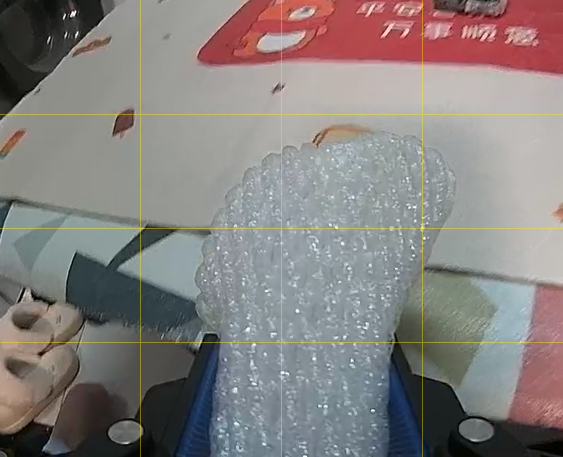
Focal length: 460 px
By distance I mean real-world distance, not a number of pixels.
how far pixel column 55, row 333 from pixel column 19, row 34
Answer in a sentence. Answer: Taking depth into account, pixel column 55, row 333 and pixel column 19, row 34 are 82.6 centimeters apart.
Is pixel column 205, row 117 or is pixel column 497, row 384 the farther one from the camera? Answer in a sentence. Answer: Of pixel column 205, row 117 and pixel column 497, row 384, the camera is farther from pixel column 205, row 117.
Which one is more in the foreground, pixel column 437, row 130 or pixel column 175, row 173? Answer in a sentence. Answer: In the depth comparison of pixel column 437, row 130 and pixel column 175, row 173, the closer one is pixel column 437, row 130.
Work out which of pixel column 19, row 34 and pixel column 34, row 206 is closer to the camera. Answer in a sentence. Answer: Between pixel column 19, row 34 and pixel column 34, row 206, the one closer to the camera is pixel column 34, row 206.
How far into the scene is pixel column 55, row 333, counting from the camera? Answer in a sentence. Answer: Pixel column 55, row 333 appears at a camera distance of 86.5 centimeters.
